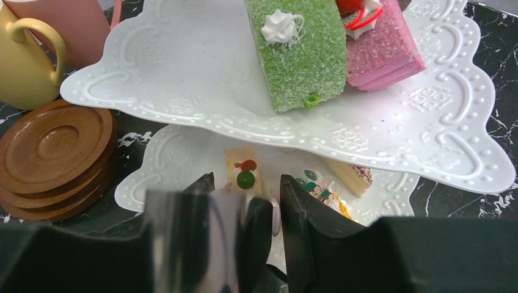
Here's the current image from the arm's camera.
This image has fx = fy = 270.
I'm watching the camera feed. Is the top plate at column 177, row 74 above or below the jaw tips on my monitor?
above
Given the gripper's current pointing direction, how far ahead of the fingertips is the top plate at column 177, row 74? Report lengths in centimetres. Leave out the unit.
4.2
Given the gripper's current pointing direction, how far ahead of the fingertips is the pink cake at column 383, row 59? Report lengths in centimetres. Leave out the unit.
1.4
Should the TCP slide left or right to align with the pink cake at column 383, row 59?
right
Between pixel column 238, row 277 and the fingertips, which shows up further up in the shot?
the fingertips
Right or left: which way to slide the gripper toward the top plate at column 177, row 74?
left
